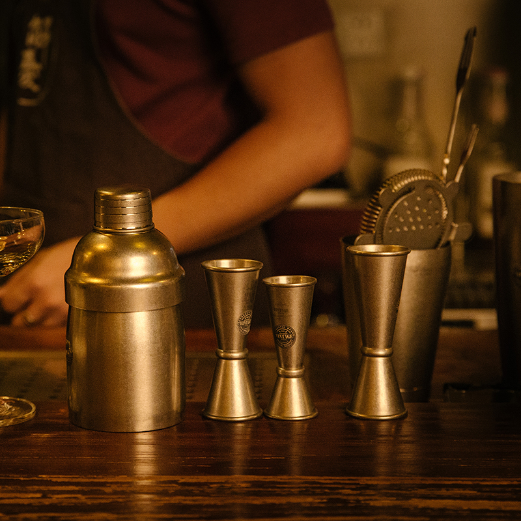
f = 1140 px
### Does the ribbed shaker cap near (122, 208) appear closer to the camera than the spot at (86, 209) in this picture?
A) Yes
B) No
A

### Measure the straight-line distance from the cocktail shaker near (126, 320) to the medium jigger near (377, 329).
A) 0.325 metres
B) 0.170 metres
B

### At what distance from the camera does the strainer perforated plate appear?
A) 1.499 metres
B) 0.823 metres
B

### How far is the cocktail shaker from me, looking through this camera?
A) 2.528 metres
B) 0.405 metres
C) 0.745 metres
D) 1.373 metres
C

